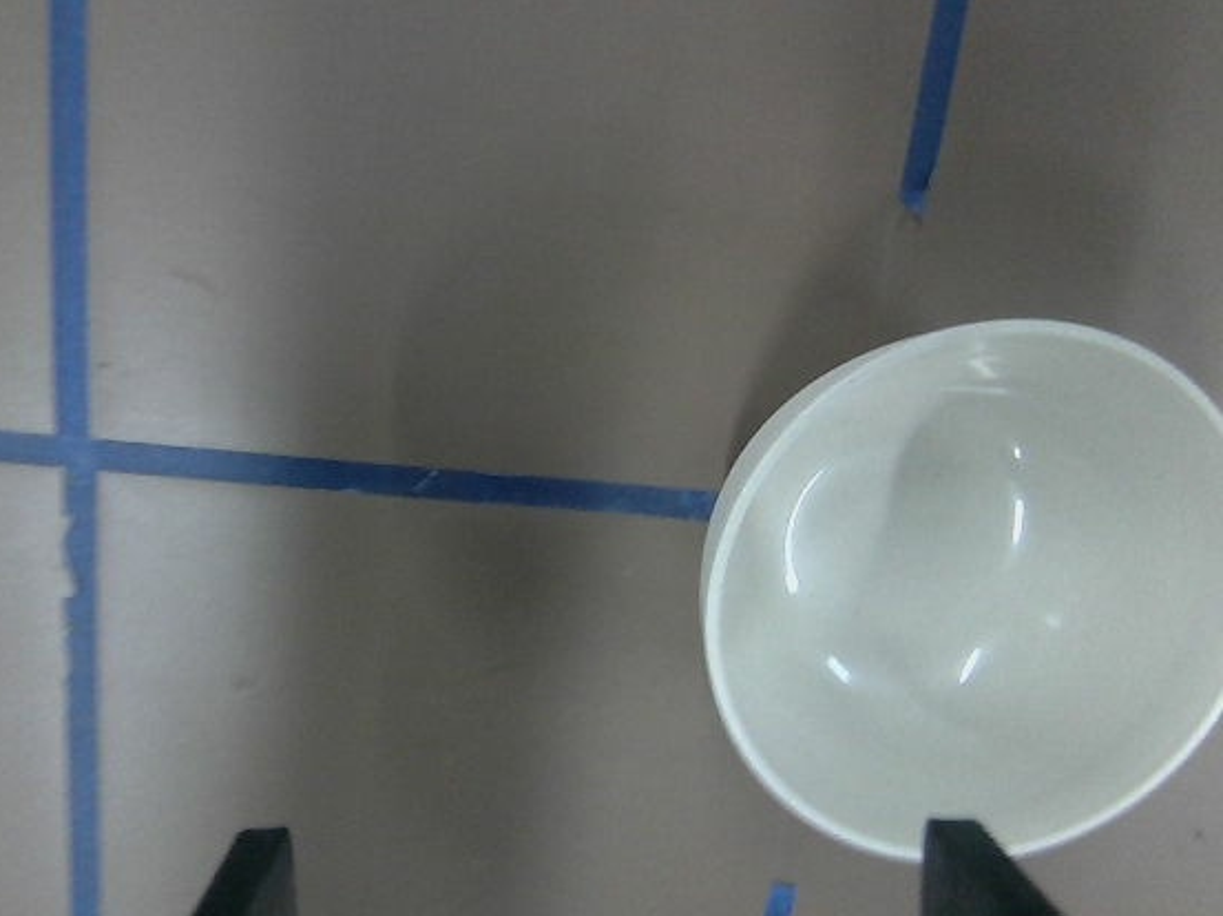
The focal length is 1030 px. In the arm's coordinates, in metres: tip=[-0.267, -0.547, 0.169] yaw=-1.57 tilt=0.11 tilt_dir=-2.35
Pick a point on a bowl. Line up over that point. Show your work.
Bowl: pixel (965, 549)
Where the gripper would land: (521, 558)
Offset right in the image ~ 0.145 m
Offset up in the image ~ -0.003 m
Image right, in the arm's axes = (cos(yaw), sin(yaw)) = (cos(-1.57), sin(-1.57)) = (0.001, -1.000)
Image up, in the arm's axes = (-sin(yaw), cos(yaw)) = (1.000, 0.001)
Move = offset right * image right + offset up * image up = 0.145 * (0.001, -1.000) + (-0.003) * (1.000, 0.001) = (-0.003, -0.145) m
New position = tip + move = (-0.267, -0.547) + (-0.003, -0.145) = (-0.270, -0.692) m
Distance to move = sqrt((-0.003)**2 + (-0.145)**2) = 0.145 m
Lined up before the move (within 0.02 m)? 0.145 >= 0.02, so no
